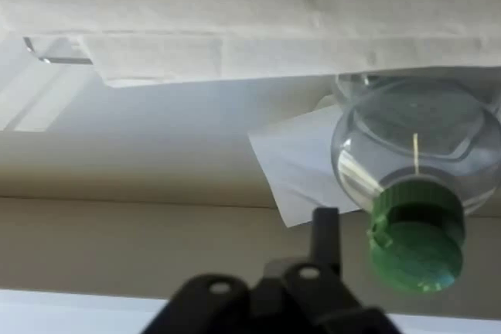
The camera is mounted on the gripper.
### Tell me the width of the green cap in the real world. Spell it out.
Thirty millimetres.

